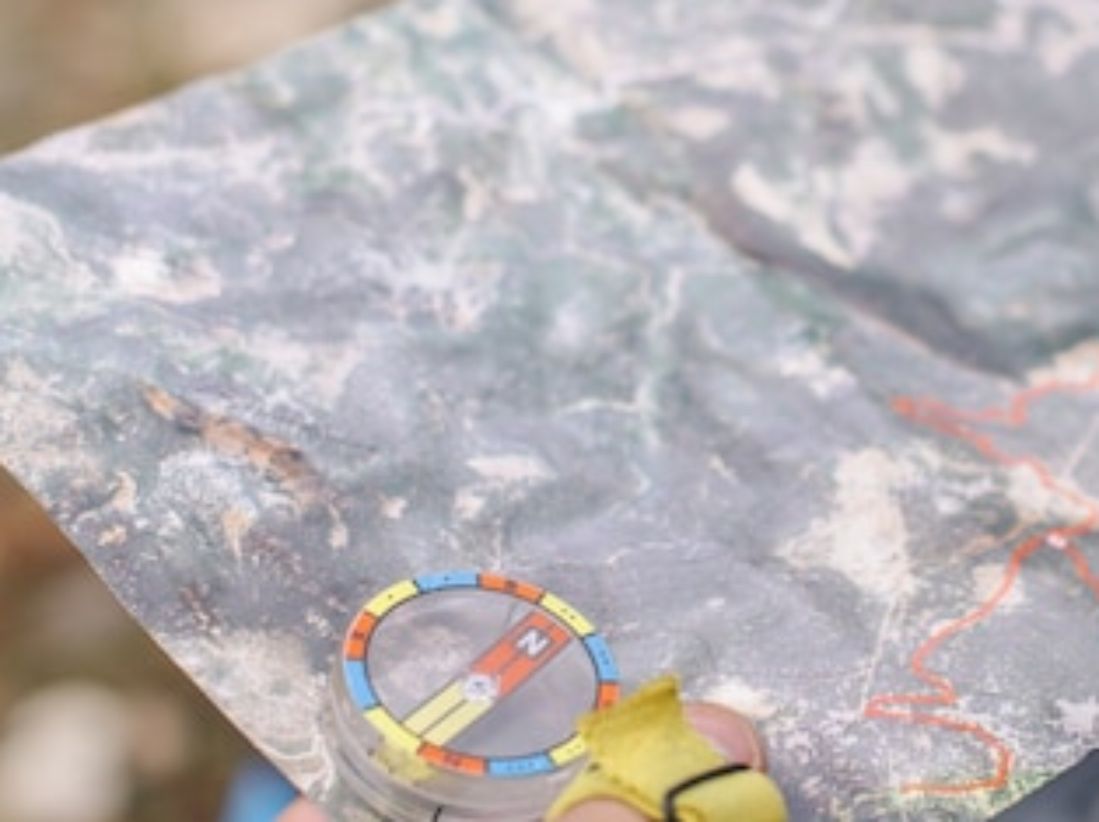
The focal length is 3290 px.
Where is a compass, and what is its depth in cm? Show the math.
Pixel: (467, 694)
Edge pixels: (344, 746), (603, 638)
Span in the image = √((603 - 344)² + (746 - 638)²) = 281 px
True span ≈ 5.0 cm
Distance from the camera = focal length · true span / span in the image = 3290 · 5.0 / 281 = 58.5 cm
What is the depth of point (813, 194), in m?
0.702
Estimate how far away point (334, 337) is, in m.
0.644
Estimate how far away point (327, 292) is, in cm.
65.0
